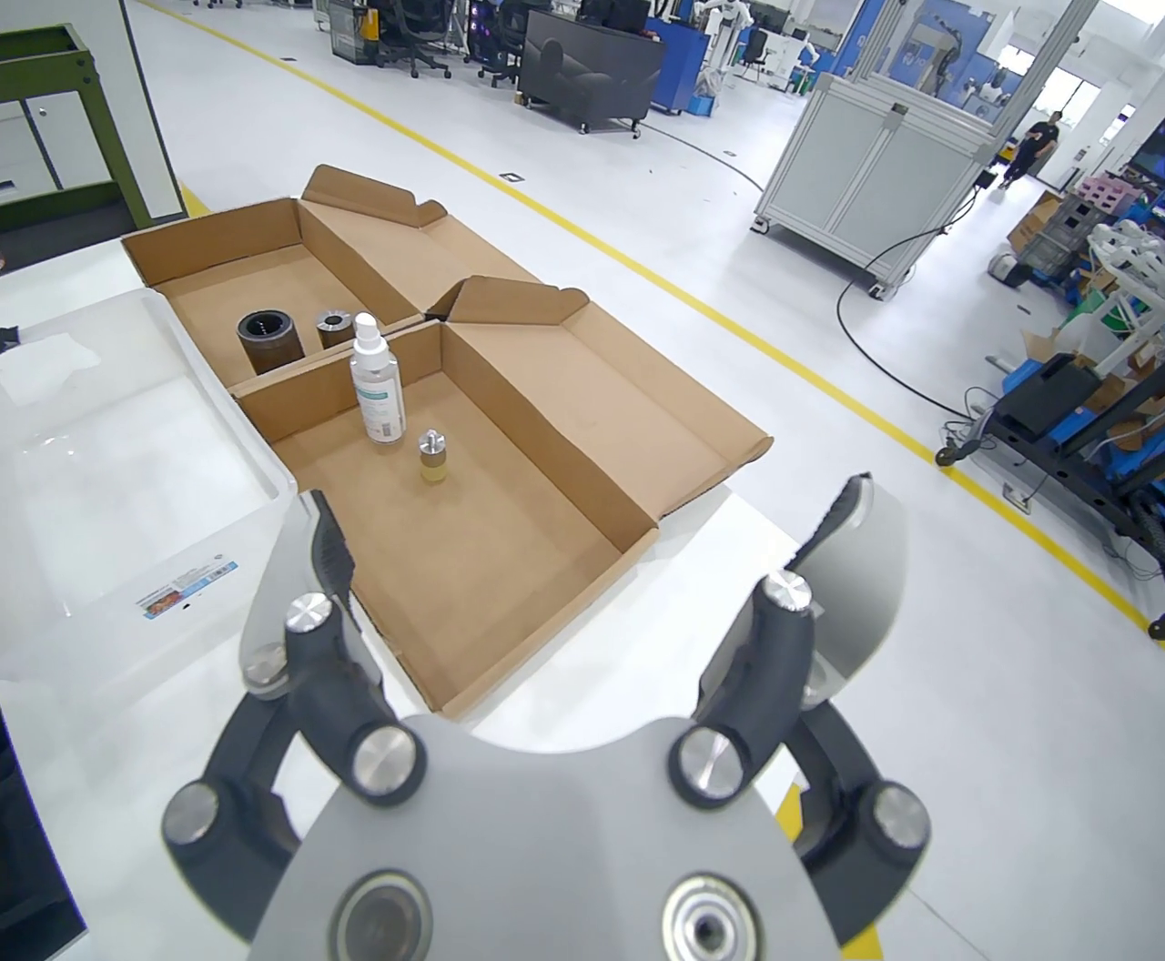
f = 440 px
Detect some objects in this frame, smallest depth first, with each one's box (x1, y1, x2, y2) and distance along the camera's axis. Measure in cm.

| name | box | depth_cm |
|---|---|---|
| white spray bottle | [350, 312, 406, 444] | 37.6 |
| small brass metal cylinder | [419, 429, 447, 484] | 40.2 |
| open cardboard box | [237, 278, 772, 715] | 44.5 |
| open cardboard box | [123, 166, 536, 389] | 53.9 |
| black office chair | [478, 0, 552, 88] | 339.1 |
| blue cabinet | [646, 18, 709, 112] | 374.4 |
| black office chair | [741, 27, 768, 82] | 626.2 |

